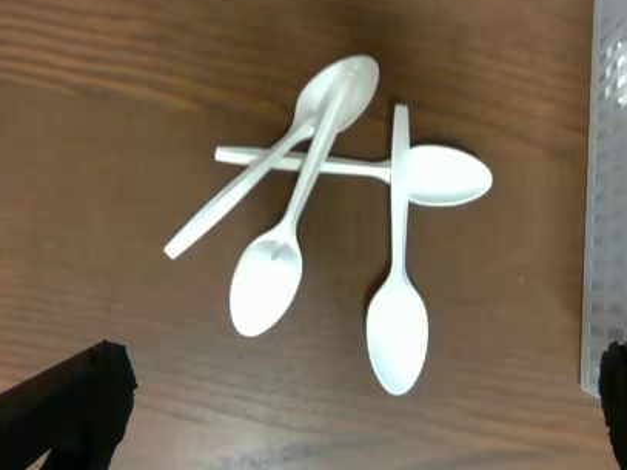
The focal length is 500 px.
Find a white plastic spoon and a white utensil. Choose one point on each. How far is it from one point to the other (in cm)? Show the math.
White plastic spoon: at (270, 264), depth: about 28.6 cm
White utensil: at (311, 105), depth: about 30.9 cm
Difference in the image plane: about 9.7 cm
Depth difference = 30.9 - 28.6 = 2.3 cm
Distance = sqrt(difference in the image plane^2 + depth difference^2) = sqrt(9.7^2 + 2.3^2) = 10.0 cm
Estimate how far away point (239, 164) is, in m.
0.307
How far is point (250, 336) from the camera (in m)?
0.289
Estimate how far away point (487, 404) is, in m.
0.296
